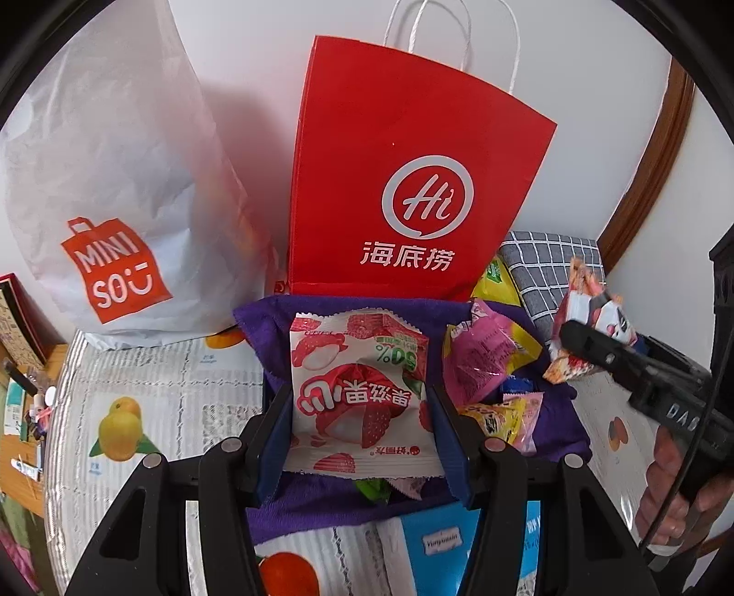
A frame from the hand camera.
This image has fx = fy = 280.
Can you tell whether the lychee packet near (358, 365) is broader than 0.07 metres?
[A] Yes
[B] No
[B]
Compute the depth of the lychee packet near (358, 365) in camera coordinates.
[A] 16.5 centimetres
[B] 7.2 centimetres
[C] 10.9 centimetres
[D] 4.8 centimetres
[C]
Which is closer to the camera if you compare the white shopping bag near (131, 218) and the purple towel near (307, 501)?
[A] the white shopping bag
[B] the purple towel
[A]
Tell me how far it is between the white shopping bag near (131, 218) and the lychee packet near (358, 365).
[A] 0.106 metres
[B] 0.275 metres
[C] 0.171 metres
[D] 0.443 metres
[C]
